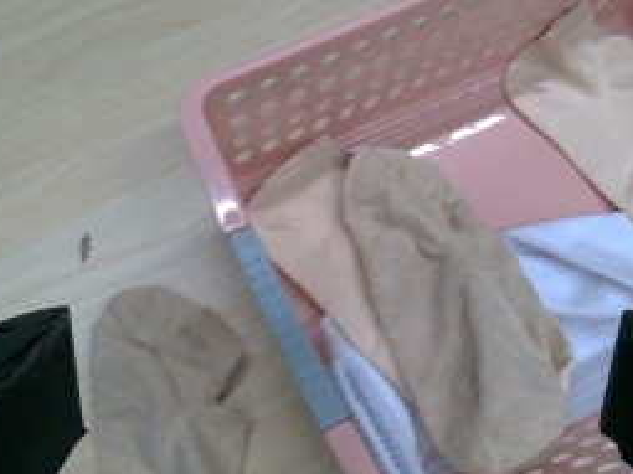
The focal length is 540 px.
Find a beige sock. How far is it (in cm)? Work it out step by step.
Pixel: (167, 353)
Endpoints: (95, 442), (244, 442)
Size in the image = 244 − 95 = 149 px
Physical size ≈ 7.3 cm
Depth = focal length × physical size ÷ size in the image = 540 × 7.3 ÷ 149 = 26.5 cm
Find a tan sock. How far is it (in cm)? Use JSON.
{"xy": [587, 88], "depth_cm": 30.7}
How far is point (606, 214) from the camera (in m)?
0.291
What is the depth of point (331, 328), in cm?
26.7
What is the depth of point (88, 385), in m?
0.270
